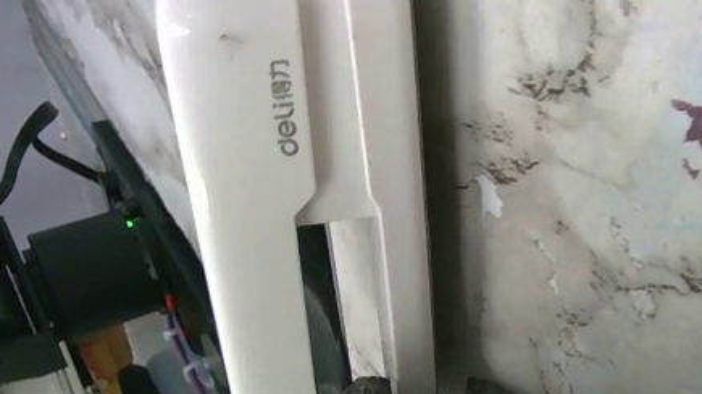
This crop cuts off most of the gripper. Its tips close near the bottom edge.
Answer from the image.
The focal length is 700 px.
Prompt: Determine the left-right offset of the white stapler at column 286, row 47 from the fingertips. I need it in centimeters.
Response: Left by 2.0 centimeters.

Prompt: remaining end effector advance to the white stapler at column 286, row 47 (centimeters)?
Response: 1.5 centimeters.

